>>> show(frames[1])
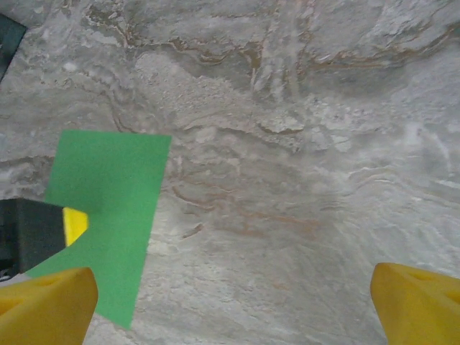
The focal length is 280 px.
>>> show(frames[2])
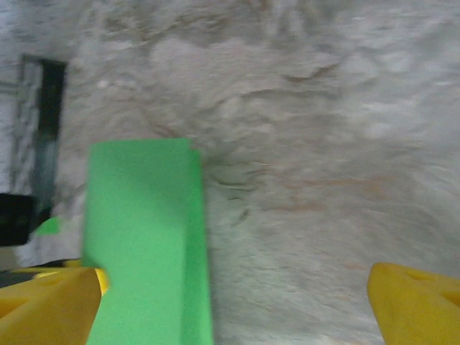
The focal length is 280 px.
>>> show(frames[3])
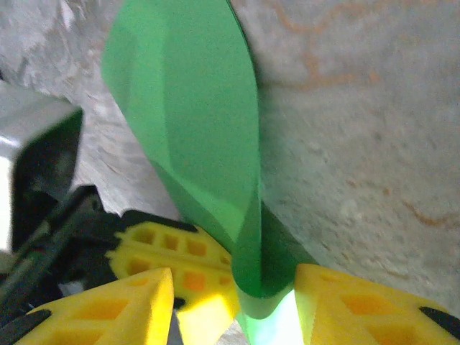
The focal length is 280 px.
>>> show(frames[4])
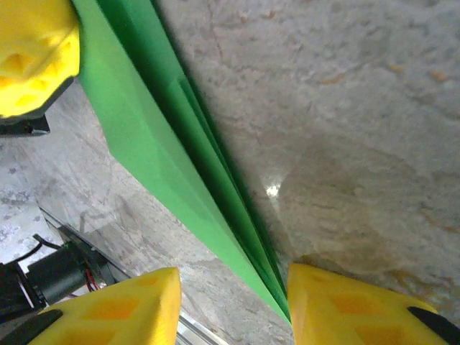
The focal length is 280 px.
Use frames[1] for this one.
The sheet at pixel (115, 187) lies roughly 10.2in from the fingertips.
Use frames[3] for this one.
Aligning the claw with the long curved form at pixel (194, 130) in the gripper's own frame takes 0.7in left and 1.4in up.
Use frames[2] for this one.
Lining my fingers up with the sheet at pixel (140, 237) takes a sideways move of 2.5in left.
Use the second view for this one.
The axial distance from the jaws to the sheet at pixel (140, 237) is 3.3in.
